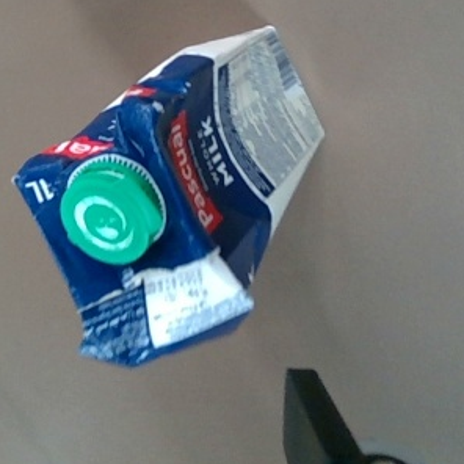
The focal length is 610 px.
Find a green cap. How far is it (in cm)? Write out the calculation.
Position in the image: (112, 210)
Opposite edges: (75, 172), (148, 245)
Size in pixels = √((148 − 75)² + (245 − 172)²) = 103 px
Actual size ≈ 3.1 cm
Depth = focal length × actual size / size in pixels = 610 × 3.1 / 103 = 18.4 cm
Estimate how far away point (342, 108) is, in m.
0.333
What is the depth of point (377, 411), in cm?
38.5
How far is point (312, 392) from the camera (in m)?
0.131
